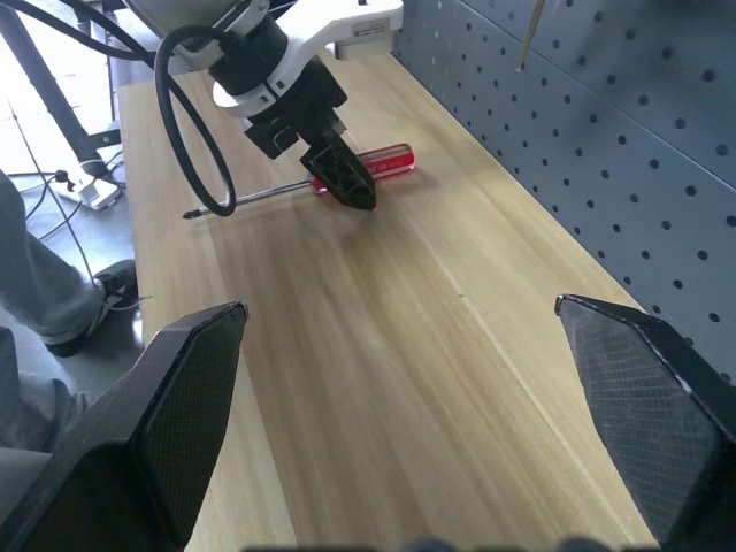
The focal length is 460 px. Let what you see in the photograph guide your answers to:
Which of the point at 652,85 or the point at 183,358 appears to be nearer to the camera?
the point at 183,358

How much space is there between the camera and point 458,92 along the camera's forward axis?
1.305 ft

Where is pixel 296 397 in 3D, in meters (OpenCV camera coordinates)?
(-0.036, 0.065, 0.243)

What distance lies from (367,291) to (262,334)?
7.0 cm

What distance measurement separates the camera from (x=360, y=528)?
0.20 metres

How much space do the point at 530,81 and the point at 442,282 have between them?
0.15 meters

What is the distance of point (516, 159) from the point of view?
1.145 ft

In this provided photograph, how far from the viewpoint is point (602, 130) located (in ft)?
0.87

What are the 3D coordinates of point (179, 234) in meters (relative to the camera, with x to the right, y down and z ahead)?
(-0.132, -0.030, 0.325)

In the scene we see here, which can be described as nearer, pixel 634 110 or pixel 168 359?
pixel 168 359

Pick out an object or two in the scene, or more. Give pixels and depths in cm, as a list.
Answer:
- screwdriver (392, 161): 35.3 cm

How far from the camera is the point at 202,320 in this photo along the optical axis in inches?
3.40

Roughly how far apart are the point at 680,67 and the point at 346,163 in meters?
0.19

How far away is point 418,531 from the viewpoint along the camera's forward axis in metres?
0.20

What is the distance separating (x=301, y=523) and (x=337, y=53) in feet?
0.82

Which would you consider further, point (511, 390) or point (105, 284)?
point (105, 284)

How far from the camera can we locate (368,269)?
0.30m

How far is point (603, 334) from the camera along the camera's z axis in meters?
0.09
